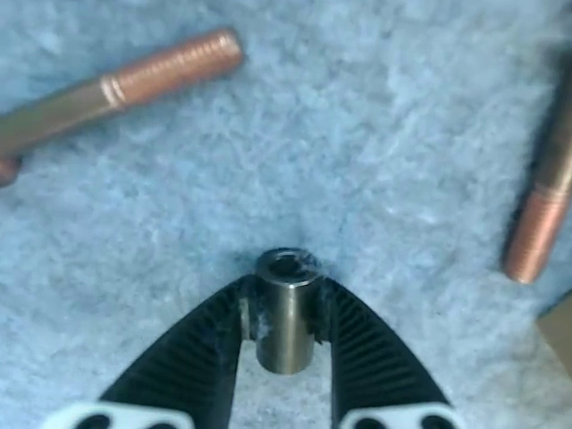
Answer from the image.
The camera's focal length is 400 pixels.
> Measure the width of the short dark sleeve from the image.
0.9in
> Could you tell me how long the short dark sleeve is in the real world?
1.4in
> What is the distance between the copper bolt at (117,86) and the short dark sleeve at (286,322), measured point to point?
2.7in
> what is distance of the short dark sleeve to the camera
4.2in
